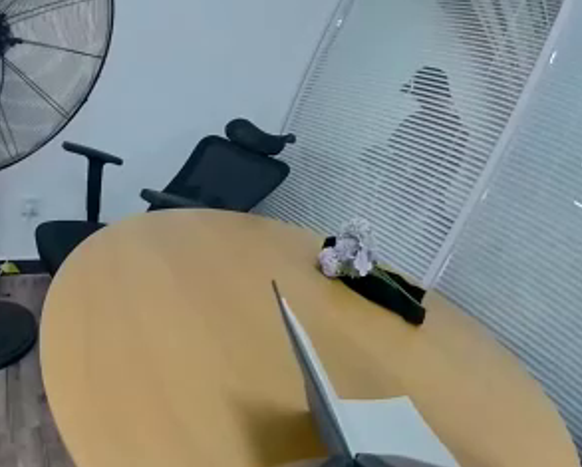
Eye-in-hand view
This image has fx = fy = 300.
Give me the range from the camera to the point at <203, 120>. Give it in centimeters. Approximately 155.3cm.
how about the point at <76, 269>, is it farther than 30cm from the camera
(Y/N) Y
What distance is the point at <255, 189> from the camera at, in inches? 49.9in from the camera.
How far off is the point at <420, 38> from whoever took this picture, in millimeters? It's 1134mm away.
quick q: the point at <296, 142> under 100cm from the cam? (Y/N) N
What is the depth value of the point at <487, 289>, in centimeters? About 81.4cm.
